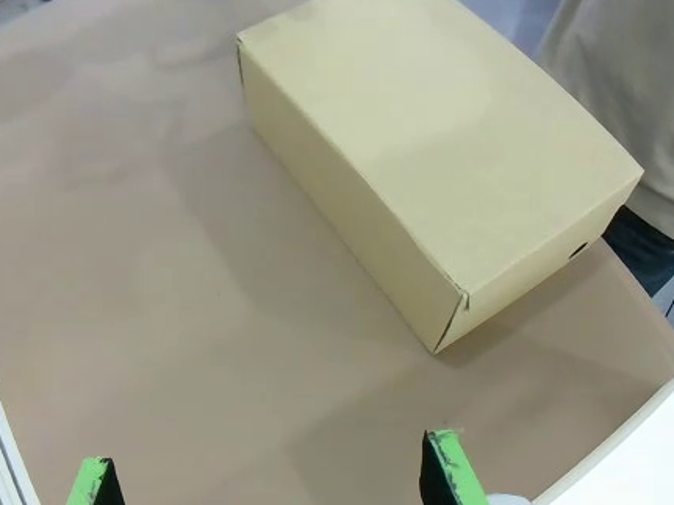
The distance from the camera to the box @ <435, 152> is 44.3 cm.
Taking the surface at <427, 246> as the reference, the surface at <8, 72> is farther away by 28.1 cm.
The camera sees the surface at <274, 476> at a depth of 43.1 cm.
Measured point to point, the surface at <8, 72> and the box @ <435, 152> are 61.6 cm apart.
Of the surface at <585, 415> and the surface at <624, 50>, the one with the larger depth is the surface at <624, 50>.
